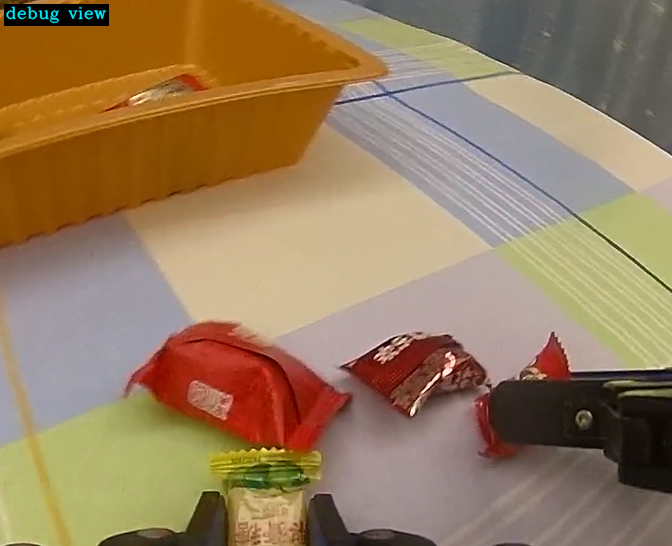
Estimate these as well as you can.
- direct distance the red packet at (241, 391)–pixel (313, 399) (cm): 2.2
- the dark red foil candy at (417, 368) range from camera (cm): 20.3
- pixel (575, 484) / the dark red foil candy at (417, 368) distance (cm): 6.9
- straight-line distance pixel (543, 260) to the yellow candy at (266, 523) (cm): 20.8
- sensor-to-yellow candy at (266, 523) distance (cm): 13.5
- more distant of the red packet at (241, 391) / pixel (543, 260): pixel (543, 260)
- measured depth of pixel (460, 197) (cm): 32.9
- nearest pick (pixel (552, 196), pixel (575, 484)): pixel (575, 484)
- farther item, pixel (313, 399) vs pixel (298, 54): pixel (298, 54)
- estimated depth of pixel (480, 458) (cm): 19.4
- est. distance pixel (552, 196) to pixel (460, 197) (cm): 6.2
